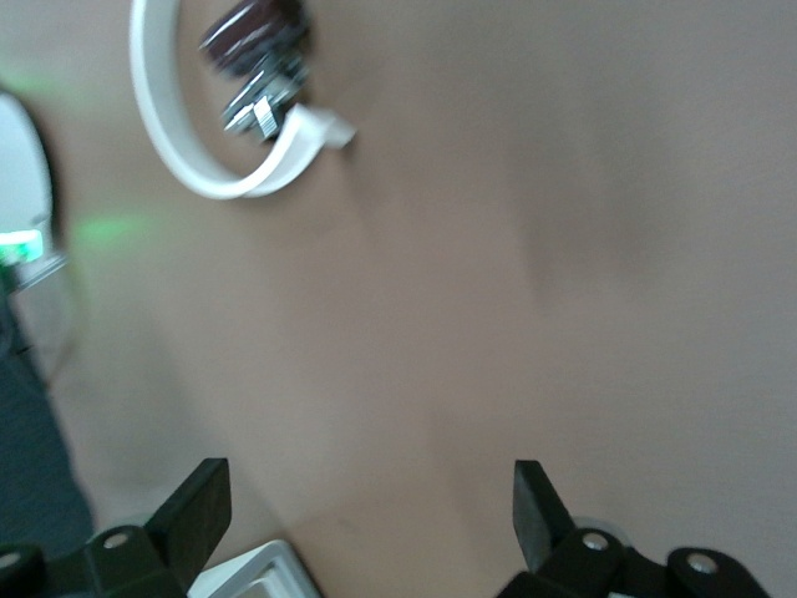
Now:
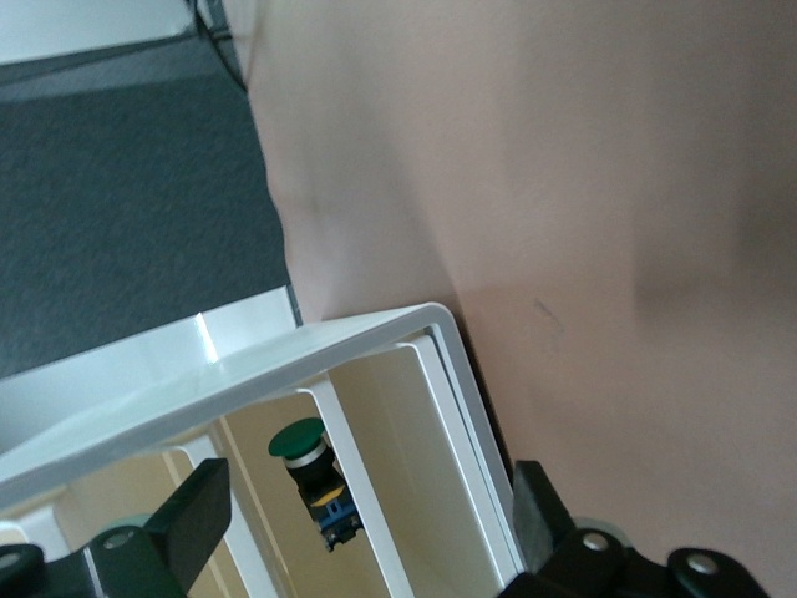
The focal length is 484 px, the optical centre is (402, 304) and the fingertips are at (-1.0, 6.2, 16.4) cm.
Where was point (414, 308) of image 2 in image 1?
[258, 550]
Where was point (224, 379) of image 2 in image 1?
out of view
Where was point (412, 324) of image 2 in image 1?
[260, 563]
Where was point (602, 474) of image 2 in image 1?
out of view
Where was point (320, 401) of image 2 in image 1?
out of view
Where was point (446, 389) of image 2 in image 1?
out of view
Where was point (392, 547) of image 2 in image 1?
out of view
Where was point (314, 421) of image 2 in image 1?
out of view
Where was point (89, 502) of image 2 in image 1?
out of view
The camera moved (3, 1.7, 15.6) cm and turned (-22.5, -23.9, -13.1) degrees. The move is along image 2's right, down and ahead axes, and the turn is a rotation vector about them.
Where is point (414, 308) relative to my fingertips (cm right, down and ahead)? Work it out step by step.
In image 1: (258, 550)
Lens distortion: small, but the shift is too small to rely on once the turn is undone
Depth by eye ≈ 29.1 cm
Right of the camera = (x − centre x) × depth / focal length = (414 − 402) × 29.1 / 484 = 0.7 cm
Down from the camera = (y − centre y) × depth / focal length = (308 − 304) × 29.1 / 484 = 0.2 cm
Offset = (right, down, depth) − fingertips = (0.7, 0.2, 29.1) − (-1.0, 6.2, 16.4) = (1.7, -6.0, 12.7) cm
Would the fingertips close on that exact spot? no
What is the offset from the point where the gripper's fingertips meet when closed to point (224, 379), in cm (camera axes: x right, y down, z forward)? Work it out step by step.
In image 1: out of view, so can't triangulate
Depth by eye ≈ 28.9 cm
Right of the camera = (x − centre x) × depth / focal length = (224 − 402) × 28.9 / 484 = -10.6 cm
Down from the camera = (y − centre y) × depth / focal length = (379 − 304) × 28.9 / 484 = 4.5 cm
Offset = (right, down, depth) − fingertips = (-10.6, 4.5, 28.9) − (-1.0, 6.2, 16.4) = (-9.6, -1.7, 12.5) cm
Would the fingertips close on that exact spot? no
